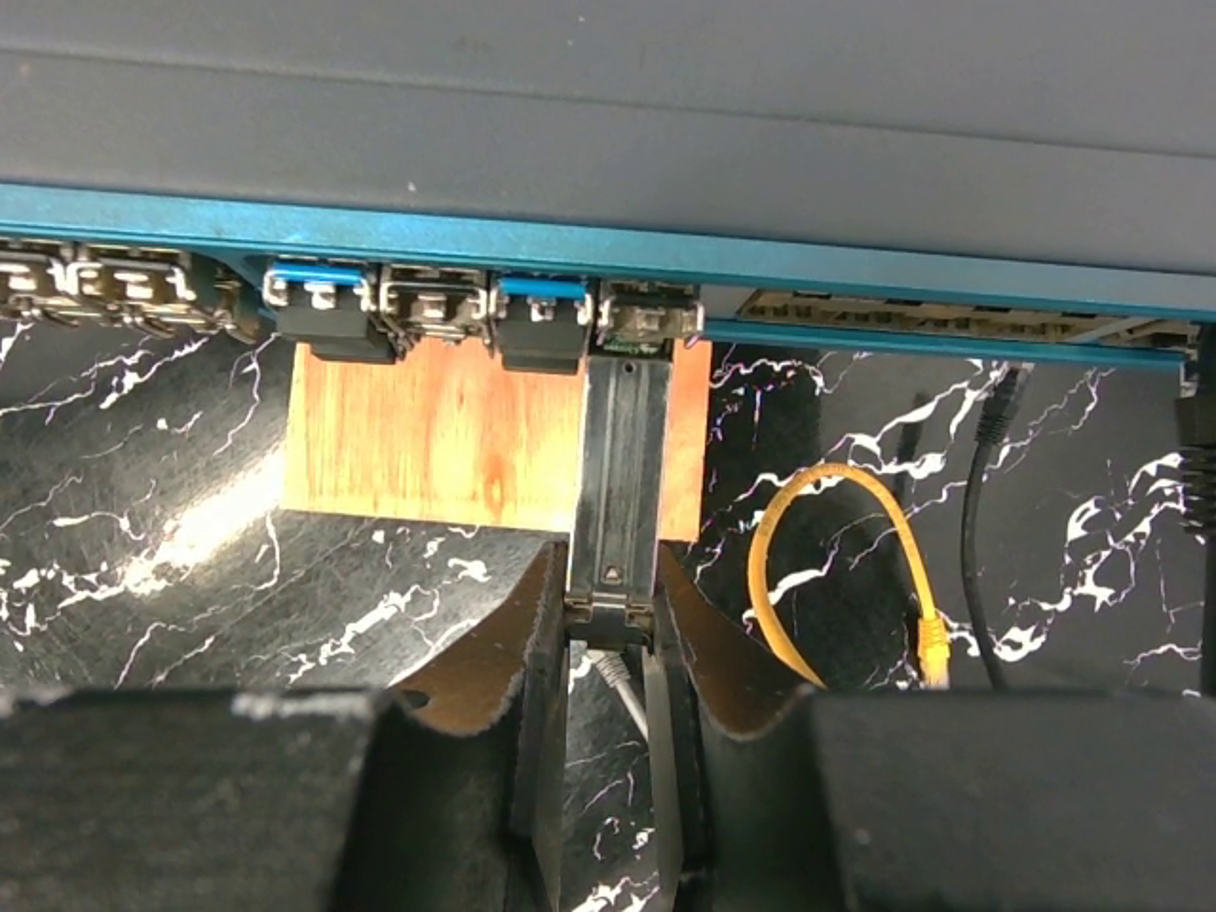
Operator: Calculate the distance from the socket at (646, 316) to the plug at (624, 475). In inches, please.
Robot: Approximately 1.1 inches
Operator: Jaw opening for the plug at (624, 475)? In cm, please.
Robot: Approximately 1.2 centimeters
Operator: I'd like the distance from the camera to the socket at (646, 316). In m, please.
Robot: Approximately 0.101 meters
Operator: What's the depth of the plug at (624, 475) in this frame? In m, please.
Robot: Approximately 0.116 meters
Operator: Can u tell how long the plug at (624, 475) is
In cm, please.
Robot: Approximately 4.5 centimeters
